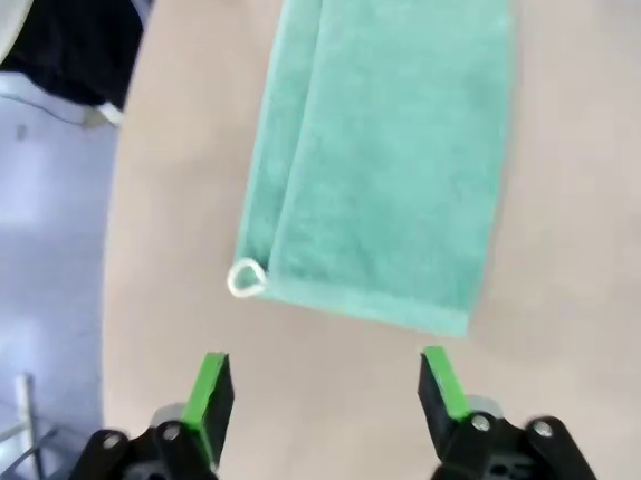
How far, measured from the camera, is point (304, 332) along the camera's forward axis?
31.2 centimetres

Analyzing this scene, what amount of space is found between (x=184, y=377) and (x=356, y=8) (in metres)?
0.35

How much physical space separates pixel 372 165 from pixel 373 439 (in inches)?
8.66

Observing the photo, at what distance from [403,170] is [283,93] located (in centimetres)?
11.4

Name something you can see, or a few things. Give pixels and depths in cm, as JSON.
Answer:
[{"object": "mint green towel", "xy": [382, 147], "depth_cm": 30.0}]

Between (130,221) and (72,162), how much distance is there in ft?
4.36

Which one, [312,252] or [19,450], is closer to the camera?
[312,252]

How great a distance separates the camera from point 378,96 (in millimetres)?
300

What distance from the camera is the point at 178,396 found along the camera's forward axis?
0.33 meters

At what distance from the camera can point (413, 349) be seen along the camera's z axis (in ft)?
0.98

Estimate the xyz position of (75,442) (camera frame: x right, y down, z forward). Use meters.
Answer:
(-1.070, 0.866, 1.373)

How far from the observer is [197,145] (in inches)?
12.74

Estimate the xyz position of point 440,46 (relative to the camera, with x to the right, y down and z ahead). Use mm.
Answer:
(96, -157, 291)

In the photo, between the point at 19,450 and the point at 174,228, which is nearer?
the point at 174,228

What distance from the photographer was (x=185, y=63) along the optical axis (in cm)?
32.6

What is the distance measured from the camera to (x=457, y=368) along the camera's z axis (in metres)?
0.29

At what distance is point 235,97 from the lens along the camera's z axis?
318 mm

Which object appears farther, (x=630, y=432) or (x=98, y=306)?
(x=98, y=306)
